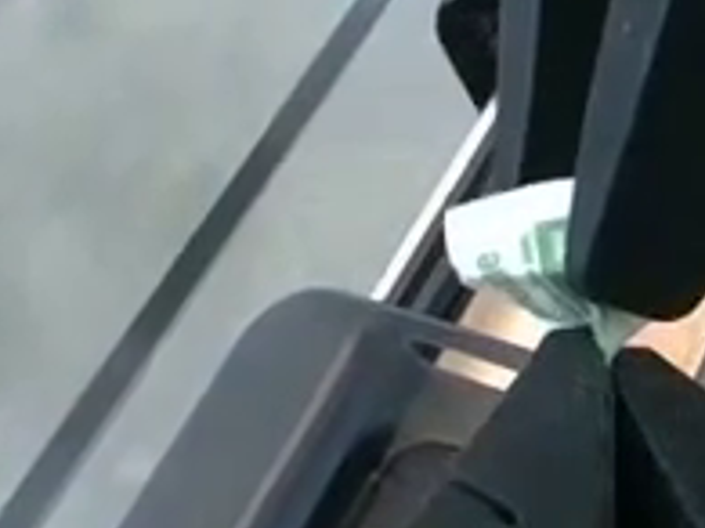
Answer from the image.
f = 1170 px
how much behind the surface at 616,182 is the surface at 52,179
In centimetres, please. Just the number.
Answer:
218.5
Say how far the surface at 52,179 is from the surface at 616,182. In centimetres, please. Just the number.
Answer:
226.4
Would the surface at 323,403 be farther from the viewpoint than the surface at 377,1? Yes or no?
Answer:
no
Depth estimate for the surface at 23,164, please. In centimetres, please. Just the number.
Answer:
234.9
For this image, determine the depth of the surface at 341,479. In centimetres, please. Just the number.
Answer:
39.9
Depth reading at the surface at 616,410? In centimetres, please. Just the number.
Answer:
9.1
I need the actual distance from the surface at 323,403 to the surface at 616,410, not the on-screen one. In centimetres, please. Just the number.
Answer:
29.5
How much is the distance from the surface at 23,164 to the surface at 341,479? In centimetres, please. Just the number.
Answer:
206.3
